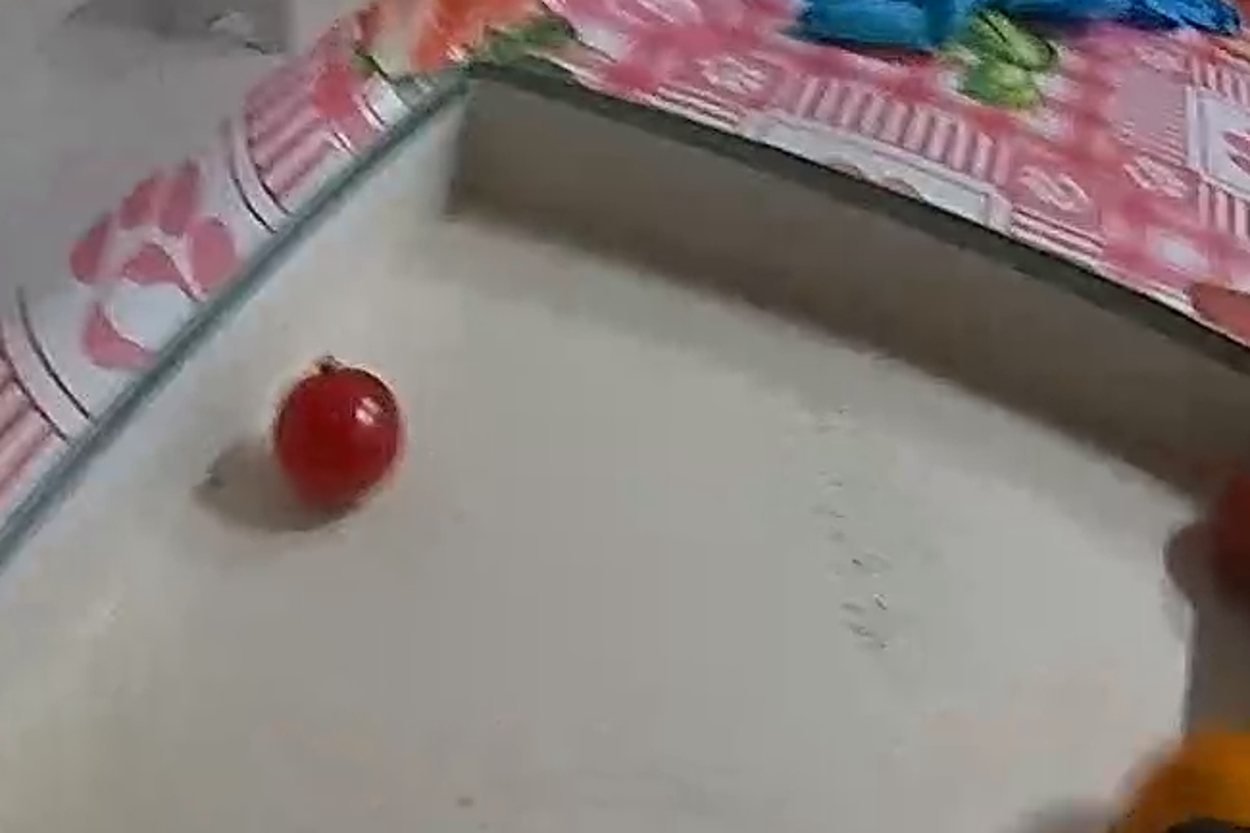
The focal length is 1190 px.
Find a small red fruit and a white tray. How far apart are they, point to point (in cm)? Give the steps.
Small red fruit: pixel (333, 424), depth ≈ 20.0 cm
White tray: pixel (760, 605), depth ≈ 20.3 cm
Difference in the image plane ≈ 8.0 cm
Depth difference = 20.3 - 20.0 = 0.3 cm
Straight-line distance = sqrt(difference in the image plane^2 + depth difference^2) = sqrt(8.0^2 + 0.3^2) = 8.0 cm
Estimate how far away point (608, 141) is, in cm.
24.3
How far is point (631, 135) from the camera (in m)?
0.24
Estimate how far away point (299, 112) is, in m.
0.25
